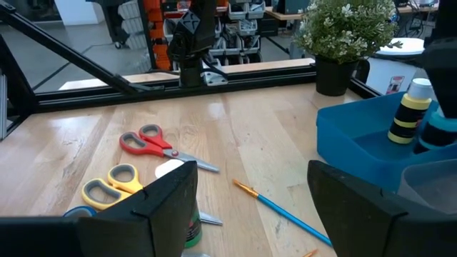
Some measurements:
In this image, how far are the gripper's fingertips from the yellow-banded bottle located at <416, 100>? roughly 13.4in
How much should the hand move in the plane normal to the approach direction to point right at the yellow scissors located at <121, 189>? Left: 6.0in, down: 4.9in
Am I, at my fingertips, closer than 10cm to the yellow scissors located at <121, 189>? No
